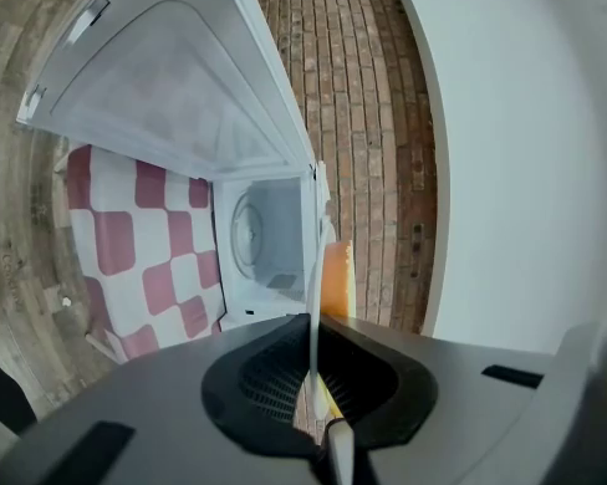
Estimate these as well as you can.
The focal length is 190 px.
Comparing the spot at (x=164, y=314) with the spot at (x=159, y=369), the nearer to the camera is the spot at (x=159, y=369).
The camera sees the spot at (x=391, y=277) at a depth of 72.4 centimetres.
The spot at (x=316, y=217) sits 35.8 centimetres from the camera.
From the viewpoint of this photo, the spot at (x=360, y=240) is 71.3 centimetres away.
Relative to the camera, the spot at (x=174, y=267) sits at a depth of 31.6 centimetres.
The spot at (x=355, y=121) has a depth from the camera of 61.7 centimetres.
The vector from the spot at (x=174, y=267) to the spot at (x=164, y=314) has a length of 8.6 centimetres.
